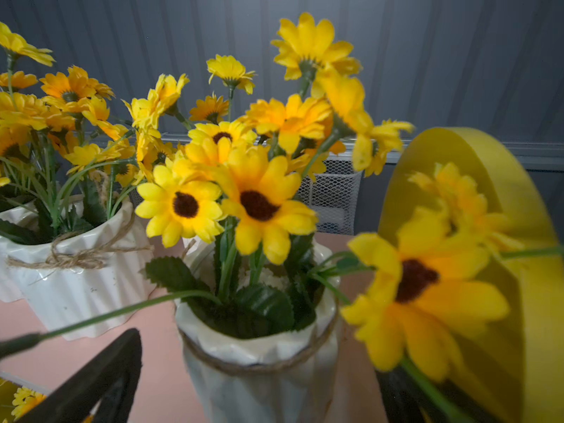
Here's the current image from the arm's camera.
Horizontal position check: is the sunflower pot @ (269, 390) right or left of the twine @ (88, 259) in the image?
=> right
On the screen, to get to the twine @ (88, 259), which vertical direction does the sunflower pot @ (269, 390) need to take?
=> up
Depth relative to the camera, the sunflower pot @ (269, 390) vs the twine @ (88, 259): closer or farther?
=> closer
